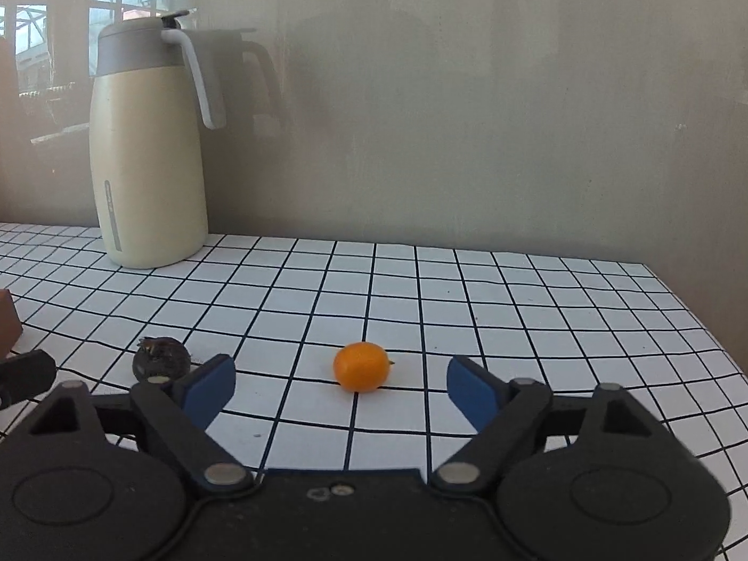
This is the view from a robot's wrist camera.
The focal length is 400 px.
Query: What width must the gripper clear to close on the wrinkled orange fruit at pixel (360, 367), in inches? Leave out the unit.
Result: 1.4
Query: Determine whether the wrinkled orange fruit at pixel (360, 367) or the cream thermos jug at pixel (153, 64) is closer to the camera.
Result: wrinkled orange fruit
